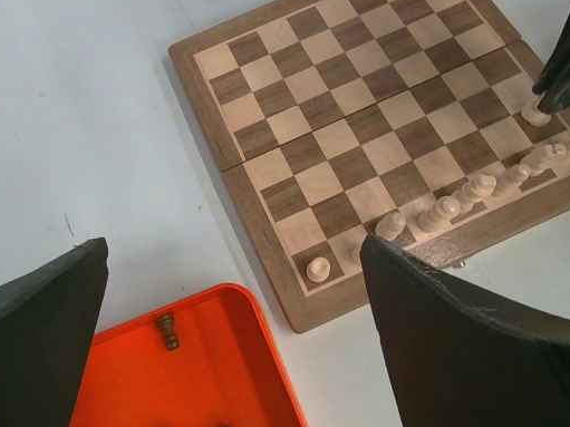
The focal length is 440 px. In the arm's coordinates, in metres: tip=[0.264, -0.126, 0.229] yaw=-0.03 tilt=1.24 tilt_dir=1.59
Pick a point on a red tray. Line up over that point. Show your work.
Red tray: at (215, 365)
Going straight down, the gripper lands at: (272, 303)
Gap right in the image ≈ -0.046 m
Gap up in the image ≈ -0.047 m
Image right, in the arm's axes = (cos(yaw), sin(yaw)) = (cos(-0.03), sin(-0.03)) = (1.000, -0.030)
Image up, in the arm's axes = (-sin(yaw), cos(yaw)) = (0.030, 1.000)
Move = gap right × image right + gap up × image up = -0.046 × (1.000, -0.030) + (-0.047) × (0.030, 1.000) = (-0.047, -0.046) m
Target = tip + move = (0.264, -0.126) + (-0.047, -0.046) = (0.217, -0.172) m
Length of the move = √((-0.047)² + (-0.046)²) = 0.066 m
Lined up before moving (within 0.02 m)? 0.066 ≥ 0.02, so no
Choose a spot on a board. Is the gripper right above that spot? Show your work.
Board: at (221, 142)
Going straight down, the gripper lands at: (272, 303)
Gap right in the image ≈ -0.039 m
Gap up in the image ≈ 0.133 m
Image right, in the arm's axes = (cos(yaw), sin(yaw)) = (cos(-0.03), sin(-0.03)) = (1.000, -0.030)
Image up, in the arm's axes = (-sin(yaw), cos(yaw)) = (0.030, 1.000)
Move = gap right × image right + gap up × image up = -0.039 × (1.000, -0.030) + 0.133 × (0.030, 1.000) = (-0.035, 0.134) m
Target = tip + move = (0.264, -0.126) + (-0.035, 0.134) = (0.229, 0.008) m
Length of the move = √((-0.035)² + 0.134²) = 0.138 m
Lined up (within 0.02 m)? 0.138 ≥ 0.02, so no
